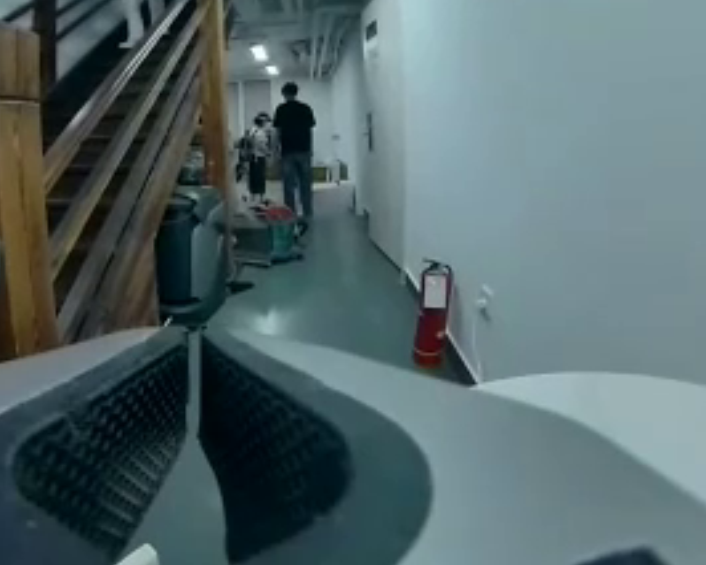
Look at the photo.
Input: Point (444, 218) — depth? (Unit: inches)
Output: Roughly 83.5 in
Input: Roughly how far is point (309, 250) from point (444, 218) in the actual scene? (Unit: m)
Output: Roughly 1.874 m
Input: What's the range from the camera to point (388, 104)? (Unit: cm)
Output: Roughly 298.9 cm
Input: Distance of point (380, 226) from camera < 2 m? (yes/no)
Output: No
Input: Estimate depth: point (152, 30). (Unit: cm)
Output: Roughly 131.3 cm
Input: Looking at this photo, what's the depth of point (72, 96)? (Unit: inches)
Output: Roughly 93.1 in
